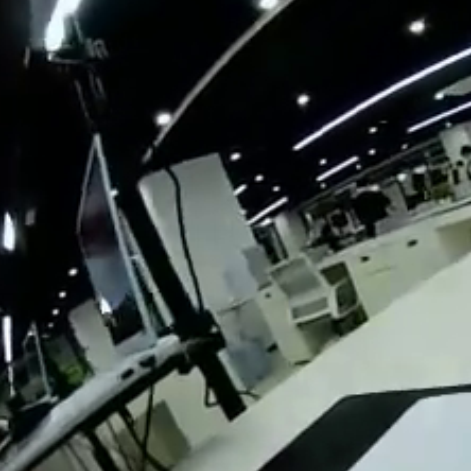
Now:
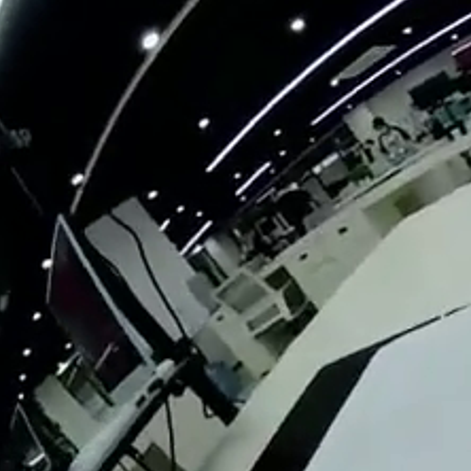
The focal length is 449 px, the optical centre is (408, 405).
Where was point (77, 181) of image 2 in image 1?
[162, 121]
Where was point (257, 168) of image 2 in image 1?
[344, 160]
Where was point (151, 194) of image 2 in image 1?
[234, 155]
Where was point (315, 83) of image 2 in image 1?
[420, 91]
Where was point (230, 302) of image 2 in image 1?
[281, 283]
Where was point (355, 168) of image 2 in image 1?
[439, 185]
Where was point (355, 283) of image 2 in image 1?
[405, 308]
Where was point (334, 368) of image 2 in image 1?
[360, 402]
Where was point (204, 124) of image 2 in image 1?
[303, 100]
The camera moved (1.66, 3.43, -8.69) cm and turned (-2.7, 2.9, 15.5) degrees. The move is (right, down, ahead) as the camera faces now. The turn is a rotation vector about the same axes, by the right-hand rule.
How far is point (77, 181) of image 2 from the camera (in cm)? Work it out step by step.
Same point in image 1: (162, 121)
Lens distortion: too large to triangulate
Depth ≈ 276.5 cm
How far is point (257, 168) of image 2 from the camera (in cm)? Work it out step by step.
Same point in image 1: (344, 160)
Lens distortion: too large to triangulate
Depth ≈ 515.8 cm
